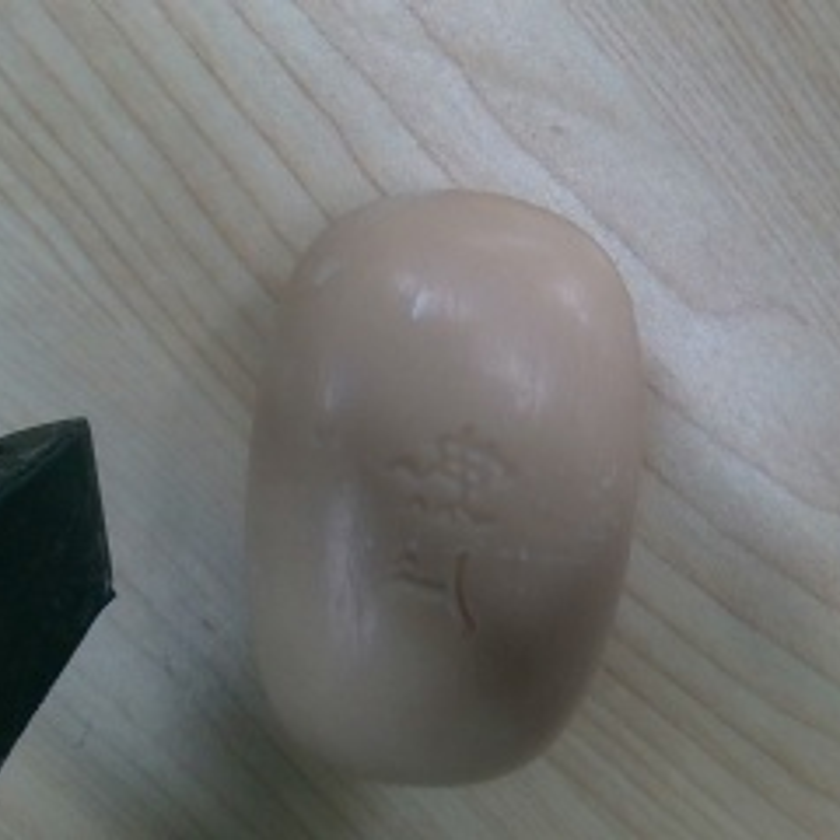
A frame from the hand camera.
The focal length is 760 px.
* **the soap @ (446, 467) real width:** 5.5 cm.
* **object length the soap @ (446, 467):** 8.8 cm.
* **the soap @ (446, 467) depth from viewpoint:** 10.1 cm.
